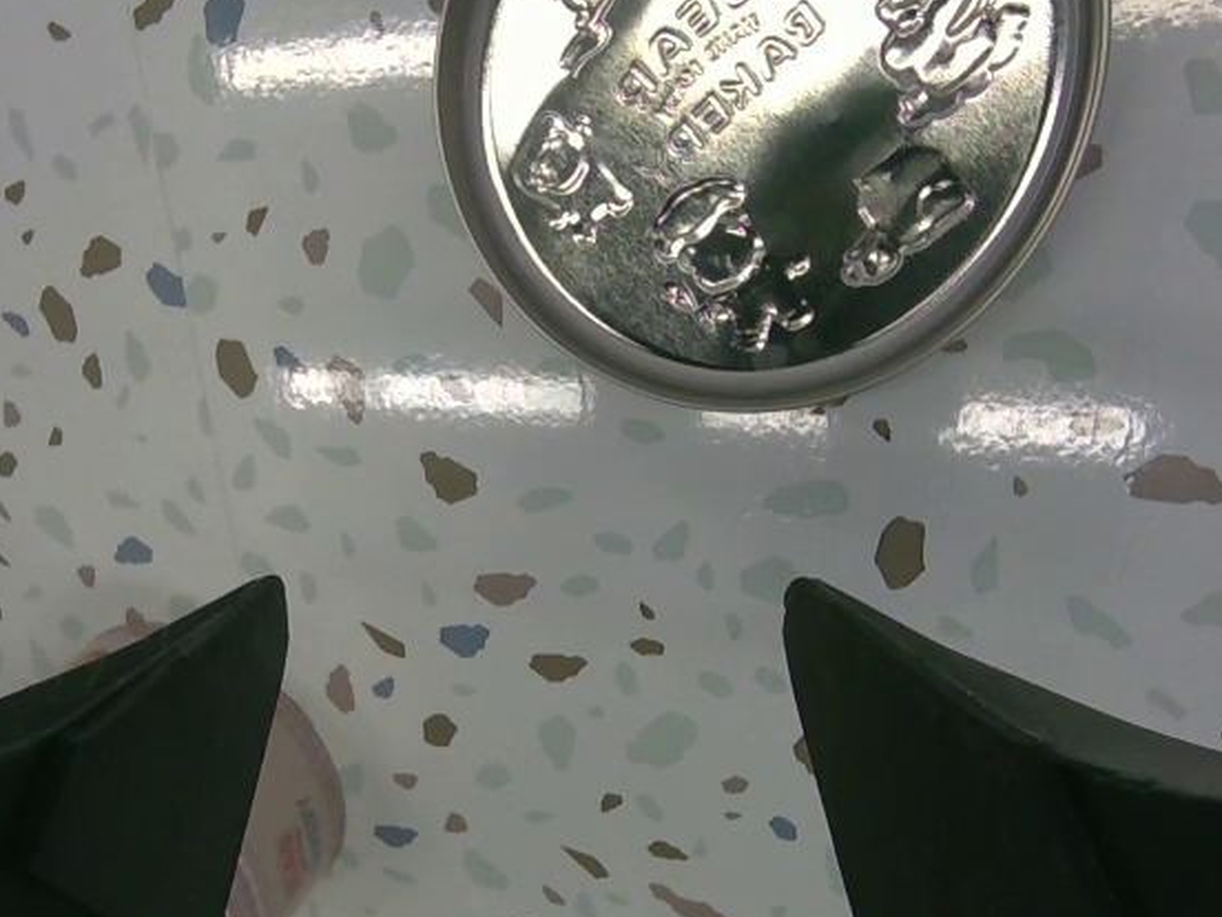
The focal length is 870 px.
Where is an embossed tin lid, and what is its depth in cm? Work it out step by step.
Location: (749, 171)
Edge pixels: (450, 179), (1072, 179)
Size in the image = 1072 - 450 = 622 px
Real size ≈ 13.8 cm
Depth = focal length * real size / size in the image = 870 * 13.8 / 622 = 19.3 cm
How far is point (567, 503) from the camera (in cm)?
25.2
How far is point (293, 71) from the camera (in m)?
0.229
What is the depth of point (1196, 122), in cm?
17.0
